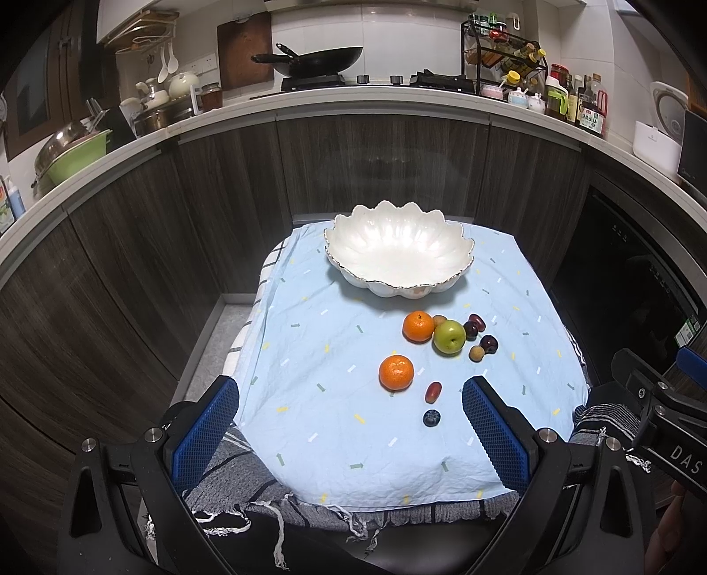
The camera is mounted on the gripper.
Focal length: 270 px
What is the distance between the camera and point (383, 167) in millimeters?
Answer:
roughly 693 mm
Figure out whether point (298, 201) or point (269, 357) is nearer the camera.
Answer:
point (269, 357)
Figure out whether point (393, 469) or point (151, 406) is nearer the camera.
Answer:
point (393, 469)
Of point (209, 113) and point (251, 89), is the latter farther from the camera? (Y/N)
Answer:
Y
